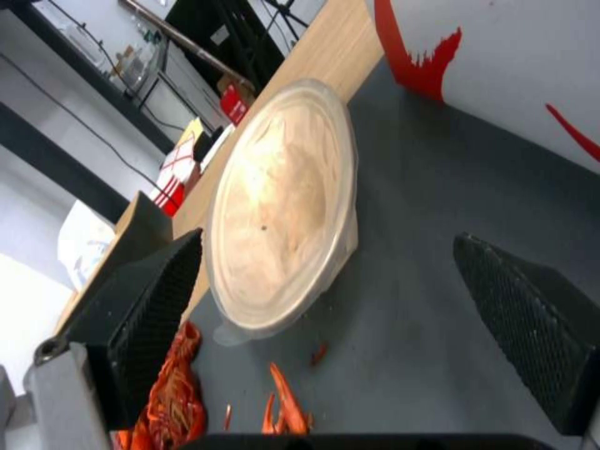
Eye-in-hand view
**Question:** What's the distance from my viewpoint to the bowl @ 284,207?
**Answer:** 0.318 meters

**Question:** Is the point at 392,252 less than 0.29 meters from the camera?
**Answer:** yep

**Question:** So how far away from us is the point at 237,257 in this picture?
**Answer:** 0.279 meters

